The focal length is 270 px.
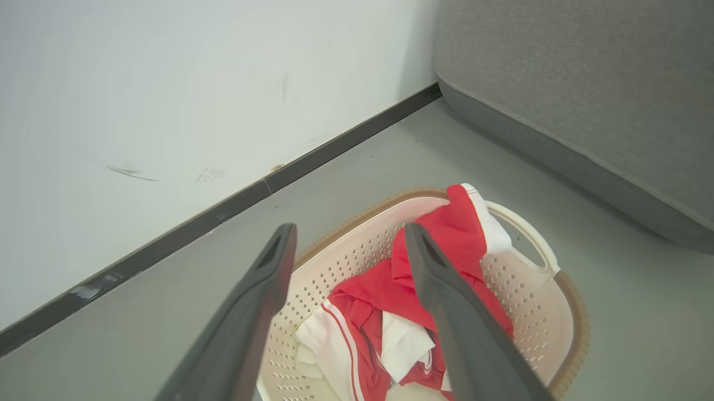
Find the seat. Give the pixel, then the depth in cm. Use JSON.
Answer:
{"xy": [586, 84], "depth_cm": 33.3}

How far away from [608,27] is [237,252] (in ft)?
1.964

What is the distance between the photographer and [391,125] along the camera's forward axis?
2.116 ft

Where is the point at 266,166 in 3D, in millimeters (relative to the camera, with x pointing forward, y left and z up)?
(509, 169, 51)

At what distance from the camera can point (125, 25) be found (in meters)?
0.274

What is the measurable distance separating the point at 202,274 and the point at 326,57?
1.356 ft

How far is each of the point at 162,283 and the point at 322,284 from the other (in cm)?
30.7

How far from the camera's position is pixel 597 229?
1.444ft

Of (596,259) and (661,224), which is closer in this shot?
(661,224)

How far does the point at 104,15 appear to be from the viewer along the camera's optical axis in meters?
0.259

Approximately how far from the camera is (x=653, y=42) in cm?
26.8

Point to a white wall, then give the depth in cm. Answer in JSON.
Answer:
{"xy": [167, 84], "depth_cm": 33.3}

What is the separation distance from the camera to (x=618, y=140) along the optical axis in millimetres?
334

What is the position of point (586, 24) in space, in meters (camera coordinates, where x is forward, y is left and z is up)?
(0.308, -0.270, 0.200)

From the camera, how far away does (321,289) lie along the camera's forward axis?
1.122ft

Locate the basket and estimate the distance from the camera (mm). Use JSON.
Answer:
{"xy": [535, 311], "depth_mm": 281}

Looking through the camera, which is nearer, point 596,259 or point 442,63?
point 596,259

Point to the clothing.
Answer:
(447, 244)

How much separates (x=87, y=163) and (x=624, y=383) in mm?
726

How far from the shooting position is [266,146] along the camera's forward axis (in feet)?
1.578

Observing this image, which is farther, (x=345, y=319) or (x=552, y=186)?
(x=552, y=186)
